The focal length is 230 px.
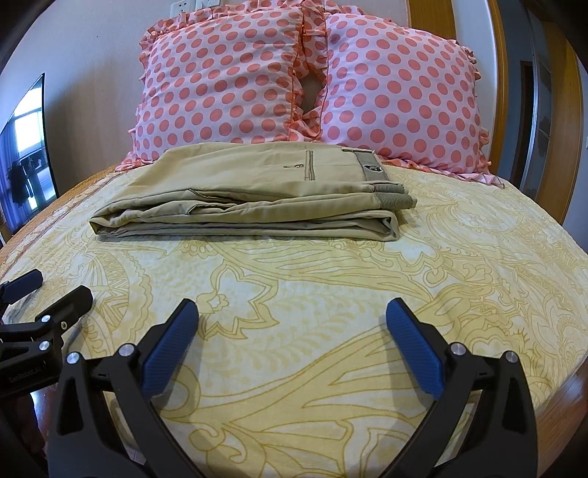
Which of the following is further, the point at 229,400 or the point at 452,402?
the point at 229,400

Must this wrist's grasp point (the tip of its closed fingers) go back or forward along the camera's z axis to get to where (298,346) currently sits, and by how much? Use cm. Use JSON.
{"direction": "back", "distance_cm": 3.3}

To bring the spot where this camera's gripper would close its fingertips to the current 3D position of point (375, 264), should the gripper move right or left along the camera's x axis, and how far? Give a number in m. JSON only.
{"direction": "right", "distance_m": 0.053}

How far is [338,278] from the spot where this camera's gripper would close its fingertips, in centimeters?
3.0

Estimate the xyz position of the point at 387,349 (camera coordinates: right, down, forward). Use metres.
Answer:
(0.045, 0.051, 0.093)

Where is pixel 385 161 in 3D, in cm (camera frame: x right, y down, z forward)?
(17.2, -14.8, 37.6)

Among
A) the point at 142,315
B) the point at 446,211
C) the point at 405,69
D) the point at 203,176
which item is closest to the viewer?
the point at 142,315

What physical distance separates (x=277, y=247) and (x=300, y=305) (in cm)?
5.6

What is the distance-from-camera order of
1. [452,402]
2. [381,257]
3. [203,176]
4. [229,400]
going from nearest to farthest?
1. [452,402]
2. [229,400]
3. [381,257]
4. [203,176]

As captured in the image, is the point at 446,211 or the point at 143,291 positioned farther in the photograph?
the point at 446,211

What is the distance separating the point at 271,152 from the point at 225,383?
0.949 ft

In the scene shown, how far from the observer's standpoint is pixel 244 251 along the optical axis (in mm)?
156

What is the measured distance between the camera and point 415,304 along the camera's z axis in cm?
11.1

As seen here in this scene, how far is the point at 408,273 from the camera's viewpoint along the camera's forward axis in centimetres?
13.3

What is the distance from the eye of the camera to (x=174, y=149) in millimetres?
304

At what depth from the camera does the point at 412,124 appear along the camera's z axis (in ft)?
1.128

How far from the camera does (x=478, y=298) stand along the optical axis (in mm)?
106

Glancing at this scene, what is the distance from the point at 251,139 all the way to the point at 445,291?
1.380 ft

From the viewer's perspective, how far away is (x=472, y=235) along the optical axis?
0.560 ft

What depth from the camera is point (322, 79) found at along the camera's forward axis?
44.0cm

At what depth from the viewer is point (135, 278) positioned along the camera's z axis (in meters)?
0.127

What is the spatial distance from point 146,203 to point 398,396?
226mm

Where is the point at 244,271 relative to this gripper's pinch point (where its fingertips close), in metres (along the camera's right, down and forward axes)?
(-0.032, -0.018, 0.010)

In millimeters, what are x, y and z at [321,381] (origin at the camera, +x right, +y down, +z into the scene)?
(12, 58, 81)

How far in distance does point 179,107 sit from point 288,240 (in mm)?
451

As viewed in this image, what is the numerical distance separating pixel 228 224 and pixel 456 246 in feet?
0.626
